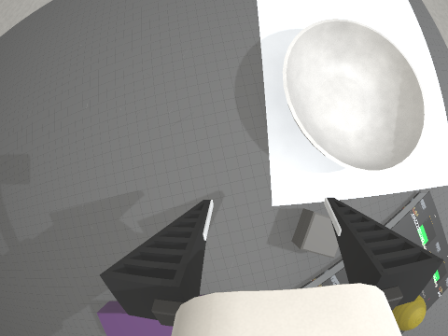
What's the approach-axis offset to the spot at pixel (327, 185) from the fingertips in millimeters? Just the number.
=> 76
Is the gripper to the left of the ball at (410, 314) in the image? (Y/N)
=> Y
hand lined up w/ the cube at (315, 234) to within 30 mm? (Y/N)
=> N
how far forward along the gripper's pointing direction is the cube at (315, 234) relative to the finger tips
I need it in millimeters. Just the number.
=> 26
Self-check: in my camera frame, up or down to aim at the bowl at (355, 95)?
=> up
what move, relative to the hand itself, reaches the spot at pixel (282, 49)
I need it in millimeters.
=> right: 23, then up: 86, then forward: 147
Tell me how to nudge the arm so it's aiming right at the spot at pixel (24, 220). I need it in millimeters.
=> left: 290, then down: 63
Per the end effector's camera, does it need to go up or down to point at the ball at (410, 314)?
=> down
